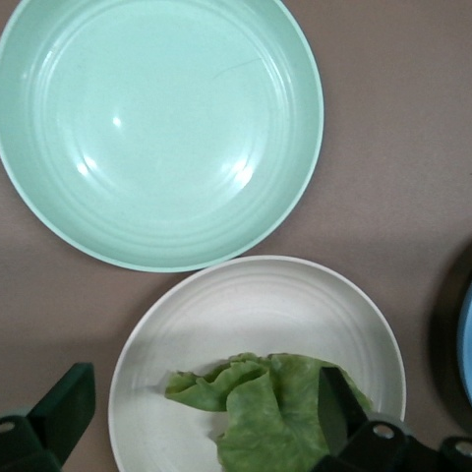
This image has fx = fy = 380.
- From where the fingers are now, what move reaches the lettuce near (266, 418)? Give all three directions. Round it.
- Right by 3 centimeters, down by 6 centimeters, forward by 8 centimeters
